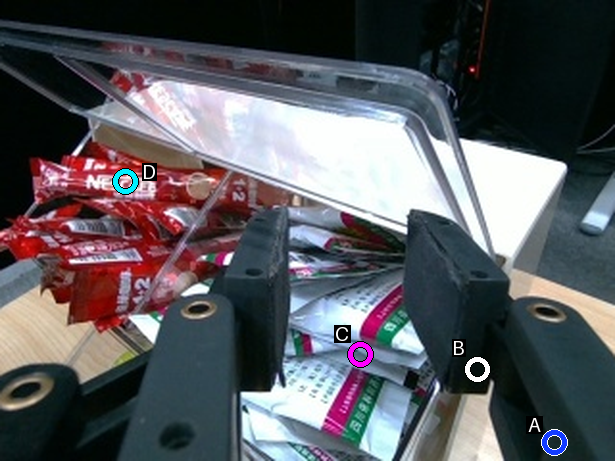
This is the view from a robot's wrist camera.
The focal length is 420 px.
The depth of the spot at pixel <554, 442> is 2.1 inches.
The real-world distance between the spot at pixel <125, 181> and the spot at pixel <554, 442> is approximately 9.0 inches.
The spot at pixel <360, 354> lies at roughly 6.6 inches from the camera.
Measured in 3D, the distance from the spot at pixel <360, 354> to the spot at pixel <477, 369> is 3.7 inches.
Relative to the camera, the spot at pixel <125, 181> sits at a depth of 9.1 inches.
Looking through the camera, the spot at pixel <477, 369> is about 3.1 inches away.
